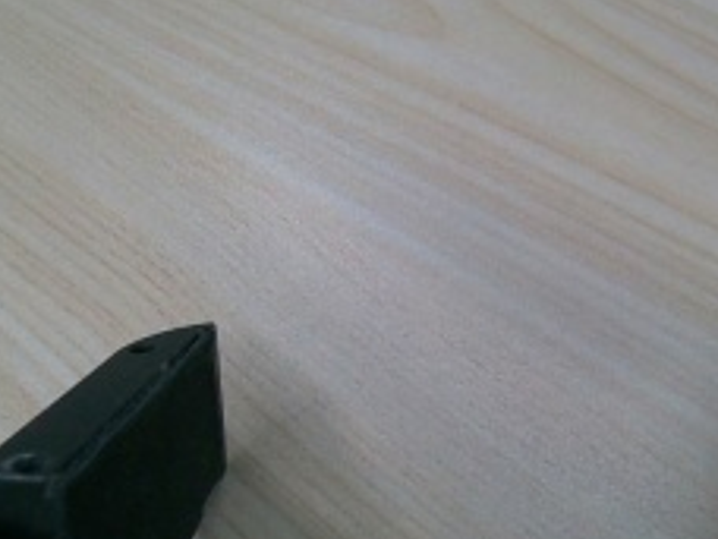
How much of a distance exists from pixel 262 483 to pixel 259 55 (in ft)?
0.30

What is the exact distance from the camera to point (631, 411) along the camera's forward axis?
0.10 metres

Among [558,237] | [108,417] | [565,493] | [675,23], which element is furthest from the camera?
[675,23]

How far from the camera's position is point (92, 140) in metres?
0.14

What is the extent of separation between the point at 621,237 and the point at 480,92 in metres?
0.04

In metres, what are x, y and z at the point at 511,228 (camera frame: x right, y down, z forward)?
(0.028, -0.007, 0.121)

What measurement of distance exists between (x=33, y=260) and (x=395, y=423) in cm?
7.2

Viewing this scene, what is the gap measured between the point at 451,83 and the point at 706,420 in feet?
0.27

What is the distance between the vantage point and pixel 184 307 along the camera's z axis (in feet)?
0.39

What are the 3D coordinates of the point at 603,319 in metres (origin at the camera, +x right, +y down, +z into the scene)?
(0.041, 0.008, 0.110)

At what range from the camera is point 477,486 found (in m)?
0.10

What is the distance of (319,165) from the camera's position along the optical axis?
0.13 metres

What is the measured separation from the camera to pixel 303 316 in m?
0.12

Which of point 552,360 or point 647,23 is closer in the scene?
point 552,360

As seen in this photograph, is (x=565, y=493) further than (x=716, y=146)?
No

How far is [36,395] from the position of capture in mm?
115

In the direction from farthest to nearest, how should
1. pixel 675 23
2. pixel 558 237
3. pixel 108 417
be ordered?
pixel 675 23
pixel 558 237
pixel 108 417

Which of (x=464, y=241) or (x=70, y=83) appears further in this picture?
(x=70, y=83)

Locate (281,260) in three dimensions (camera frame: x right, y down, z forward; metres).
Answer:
(-0.013, -0.001, 0.123)

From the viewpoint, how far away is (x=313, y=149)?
0.444 ft

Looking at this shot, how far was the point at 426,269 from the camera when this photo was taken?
119 mm

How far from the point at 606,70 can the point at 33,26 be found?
0.409ft

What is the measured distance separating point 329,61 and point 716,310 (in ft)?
0.30
